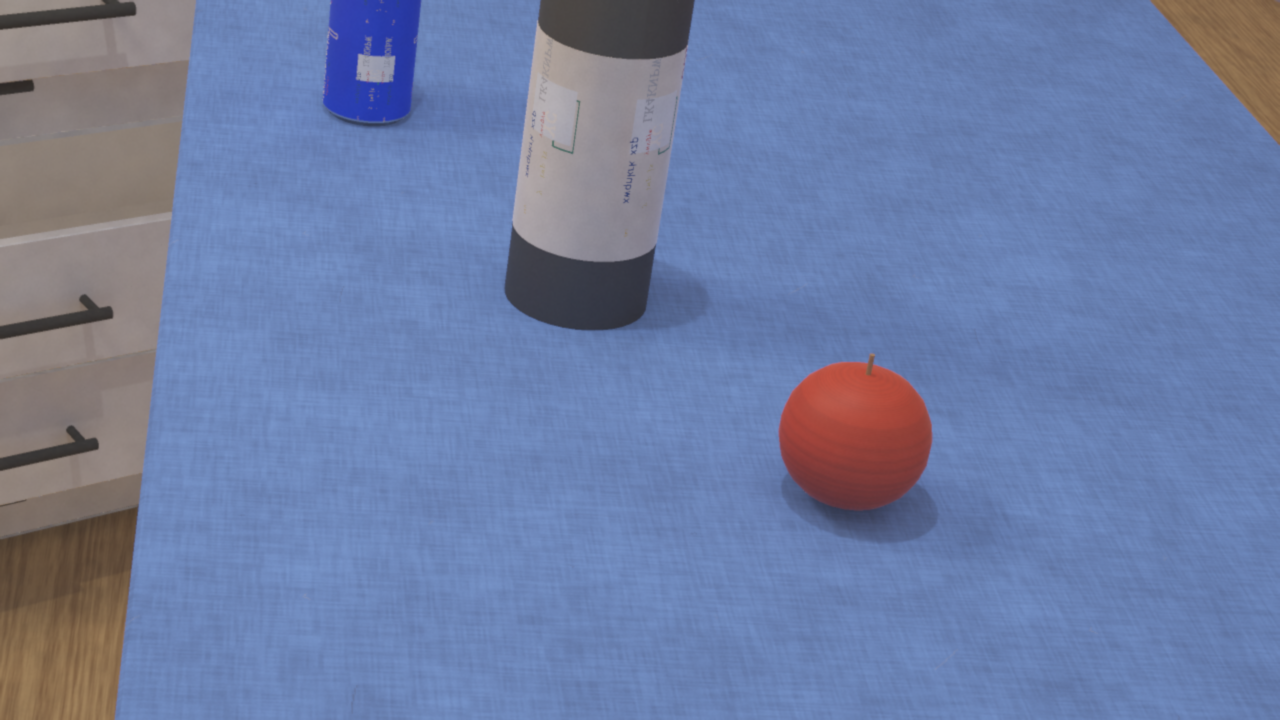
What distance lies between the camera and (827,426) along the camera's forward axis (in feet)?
3.434

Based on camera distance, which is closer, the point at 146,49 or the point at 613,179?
the point at 613,179

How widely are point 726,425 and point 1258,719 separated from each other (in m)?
0.293

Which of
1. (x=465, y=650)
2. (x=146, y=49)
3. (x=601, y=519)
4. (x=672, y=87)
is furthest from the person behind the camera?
(x=146, y=49)

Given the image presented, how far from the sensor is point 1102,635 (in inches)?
40.12

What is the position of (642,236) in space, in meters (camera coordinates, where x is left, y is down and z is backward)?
(-0.001, -0.063, -1.191)

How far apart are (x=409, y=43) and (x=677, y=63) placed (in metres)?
0.277

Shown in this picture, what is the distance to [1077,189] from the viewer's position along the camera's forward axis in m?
1.464

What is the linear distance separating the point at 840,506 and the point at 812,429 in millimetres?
42

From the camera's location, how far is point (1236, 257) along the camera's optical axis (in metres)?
1.405

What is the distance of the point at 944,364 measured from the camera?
48.28 inches

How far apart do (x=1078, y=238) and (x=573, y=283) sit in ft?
1.190

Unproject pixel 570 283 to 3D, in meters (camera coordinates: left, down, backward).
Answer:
(0.035, -0.039, -1.190)

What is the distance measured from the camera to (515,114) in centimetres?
144.3

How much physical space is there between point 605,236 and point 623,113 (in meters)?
0.067

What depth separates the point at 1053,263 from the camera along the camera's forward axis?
135.9cm

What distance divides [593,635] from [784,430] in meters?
0.156

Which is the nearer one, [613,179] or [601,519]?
[601,519]

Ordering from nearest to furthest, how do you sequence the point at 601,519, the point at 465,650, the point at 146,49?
the point at 465,650 < the point at 601,519 < the point at 146,49

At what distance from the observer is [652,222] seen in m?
1.194

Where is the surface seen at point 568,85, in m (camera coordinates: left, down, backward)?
(0.035, -0.135, -1.144)

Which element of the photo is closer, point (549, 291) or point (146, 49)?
point (549, 291)

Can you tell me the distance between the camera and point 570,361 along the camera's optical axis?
117.2 centimetres
